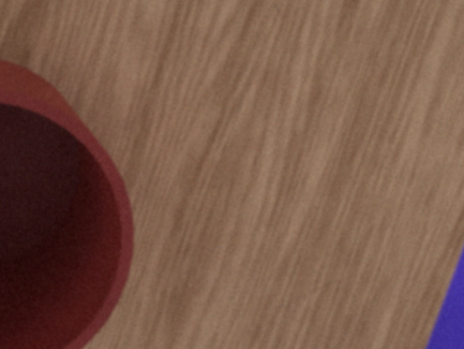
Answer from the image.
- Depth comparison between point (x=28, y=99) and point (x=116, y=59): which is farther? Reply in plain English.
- That's point (x=116, y=59).
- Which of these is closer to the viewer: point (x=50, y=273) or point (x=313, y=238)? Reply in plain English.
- Should be point (x=50, y=273).
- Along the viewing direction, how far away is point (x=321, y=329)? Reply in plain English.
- Roughly 31.4 cm from the viewpoint.
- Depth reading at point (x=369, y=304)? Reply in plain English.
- It's about 31.8 cm away.
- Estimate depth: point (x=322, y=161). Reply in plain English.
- 29.9 cm from the camera.
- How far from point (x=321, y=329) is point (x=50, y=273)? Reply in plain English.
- roughly 12.1 cm
